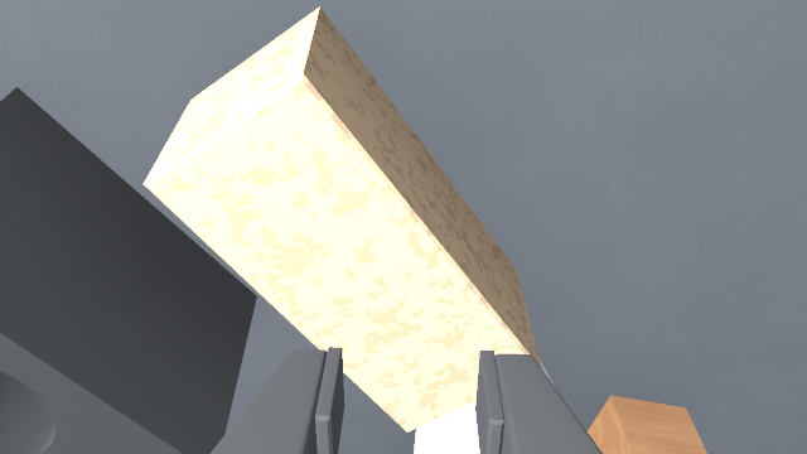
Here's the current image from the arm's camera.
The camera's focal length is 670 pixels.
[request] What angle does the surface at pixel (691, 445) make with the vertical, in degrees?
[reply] 0°
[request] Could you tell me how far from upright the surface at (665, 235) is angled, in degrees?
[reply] 90°
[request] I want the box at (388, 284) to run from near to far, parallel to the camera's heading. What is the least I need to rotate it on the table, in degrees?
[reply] 32°
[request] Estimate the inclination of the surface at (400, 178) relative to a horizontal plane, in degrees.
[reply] 90°
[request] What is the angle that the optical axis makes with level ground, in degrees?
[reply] 55°
